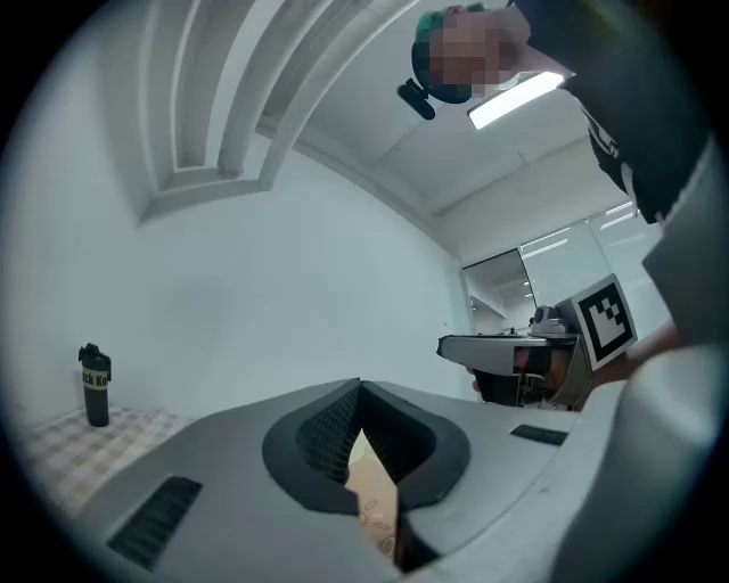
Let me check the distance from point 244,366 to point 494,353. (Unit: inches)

29.4

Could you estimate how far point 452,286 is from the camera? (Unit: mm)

2198

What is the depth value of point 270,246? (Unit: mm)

754

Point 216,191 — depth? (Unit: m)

0.620

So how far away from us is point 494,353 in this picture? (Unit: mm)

127

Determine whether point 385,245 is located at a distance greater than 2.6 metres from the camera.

no

